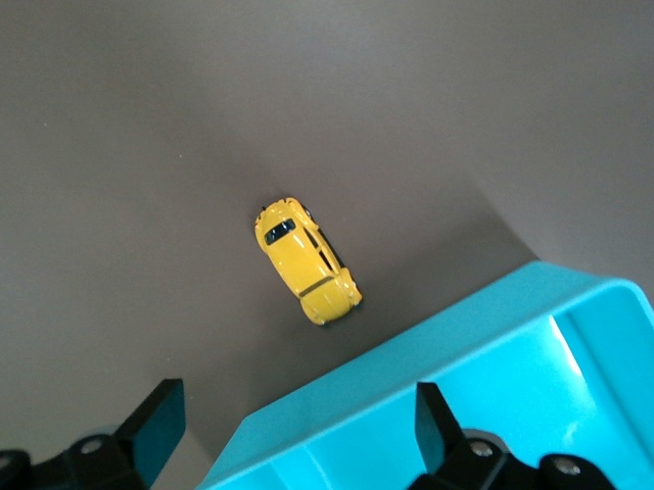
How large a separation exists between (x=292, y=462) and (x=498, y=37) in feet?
1.288

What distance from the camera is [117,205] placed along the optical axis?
0.326 metres

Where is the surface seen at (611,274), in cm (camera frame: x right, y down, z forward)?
(22.3, 2.2, 30.9)

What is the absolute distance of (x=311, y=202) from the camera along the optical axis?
31.6 cm

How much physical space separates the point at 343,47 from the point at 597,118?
0.637 feet

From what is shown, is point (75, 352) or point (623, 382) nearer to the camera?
point (623, 382)

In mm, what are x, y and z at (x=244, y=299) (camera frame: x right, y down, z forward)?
(-72, 45, 335)

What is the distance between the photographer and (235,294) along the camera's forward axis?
33.5cm

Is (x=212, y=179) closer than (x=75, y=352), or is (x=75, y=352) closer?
(x=212, y=179)

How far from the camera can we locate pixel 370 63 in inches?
11.52

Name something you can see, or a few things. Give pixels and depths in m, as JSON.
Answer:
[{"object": "car", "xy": [305, 260], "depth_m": 0.301}]

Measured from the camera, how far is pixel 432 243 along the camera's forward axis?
1.034 ft

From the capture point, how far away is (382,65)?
0.292 metres

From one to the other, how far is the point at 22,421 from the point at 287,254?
31.3 centimetres

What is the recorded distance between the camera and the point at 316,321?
324 millimetres

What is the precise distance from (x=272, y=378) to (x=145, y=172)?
0.204 meters

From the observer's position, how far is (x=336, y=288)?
310 mm
